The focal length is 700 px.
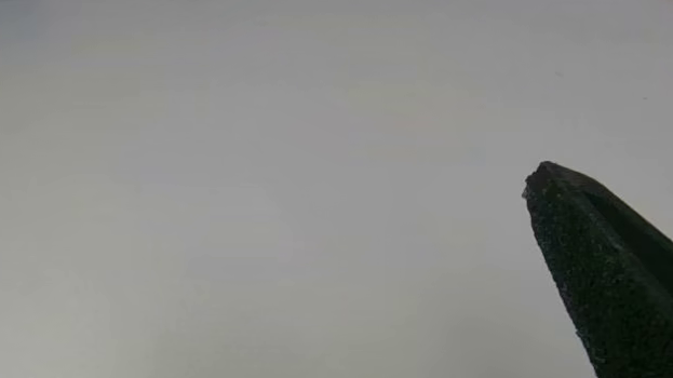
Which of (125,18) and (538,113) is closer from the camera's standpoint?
(538,113)

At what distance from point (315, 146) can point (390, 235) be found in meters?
0.070

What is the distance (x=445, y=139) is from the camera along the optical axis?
357mm

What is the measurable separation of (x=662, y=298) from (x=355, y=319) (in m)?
0.180

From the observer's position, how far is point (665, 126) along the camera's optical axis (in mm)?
369

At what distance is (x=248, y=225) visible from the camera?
30.5 centimetres

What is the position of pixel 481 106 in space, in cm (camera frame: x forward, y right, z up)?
(38.0, 7.2, 4.2)

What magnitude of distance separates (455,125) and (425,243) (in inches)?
3.44

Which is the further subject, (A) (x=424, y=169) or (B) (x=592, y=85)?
(B) (x=592, y=85)

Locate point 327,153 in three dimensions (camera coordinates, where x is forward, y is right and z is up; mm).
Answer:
(347, -6, 17)

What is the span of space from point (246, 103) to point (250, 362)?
0.556 feet

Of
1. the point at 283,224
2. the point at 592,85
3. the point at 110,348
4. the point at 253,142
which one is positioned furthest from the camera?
the point at 592,85

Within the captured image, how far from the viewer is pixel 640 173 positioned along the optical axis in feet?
1.119

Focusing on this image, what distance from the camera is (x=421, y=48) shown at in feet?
1.397

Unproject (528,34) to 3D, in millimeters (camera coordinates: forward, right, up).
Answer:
(440, 110, 91)

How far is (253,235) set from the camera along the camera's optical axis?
0.986 feet

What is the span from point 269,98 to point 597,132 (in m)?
0.162

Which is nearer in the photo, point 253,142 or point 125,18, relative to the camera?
point 253,142

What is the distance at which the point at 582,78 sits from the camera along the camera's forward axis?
40.2 centimetres

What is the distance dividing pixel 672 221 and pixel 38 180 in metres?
0.282

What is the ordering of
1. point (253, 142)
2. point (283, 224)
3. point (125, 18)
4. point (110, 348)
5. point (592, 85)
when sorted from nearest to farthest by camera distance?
point (110, 348) < point (283, 224) < point (253, 142) < point (592, 85) < point (125, 18)

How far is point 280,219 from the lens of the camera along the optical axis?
0.309 m

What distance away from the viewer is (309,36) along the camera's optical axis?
0.435 m
